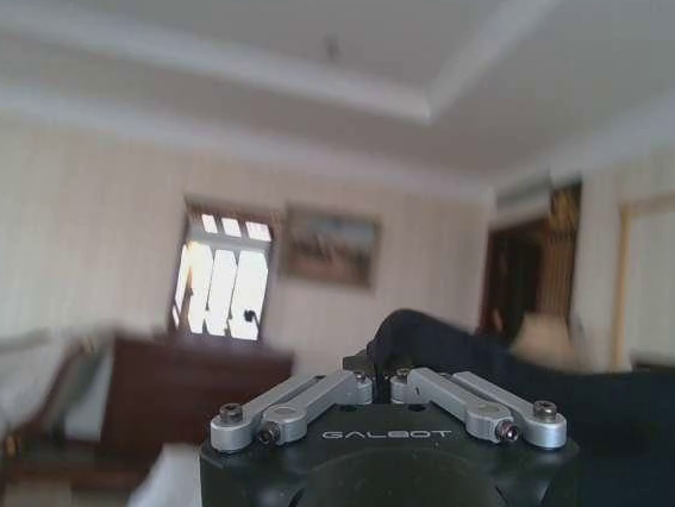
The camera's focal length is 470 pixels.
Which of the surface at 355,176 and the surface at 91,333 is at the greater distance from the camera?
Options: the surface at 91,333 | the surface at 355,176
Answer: the surface at 355,176
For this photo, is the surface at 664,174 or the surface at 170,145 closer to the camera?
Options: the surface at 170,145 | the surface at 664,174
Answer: the surface at 664,174
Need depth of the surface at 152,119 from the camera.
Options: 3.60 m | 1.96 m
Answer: 3.60 m
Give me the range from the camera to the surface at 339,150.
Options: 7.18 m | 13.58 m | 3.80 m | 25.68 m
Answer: 3.80 m
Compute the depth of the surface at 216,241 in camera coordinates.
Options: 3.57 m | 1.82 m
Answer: 3.57 m
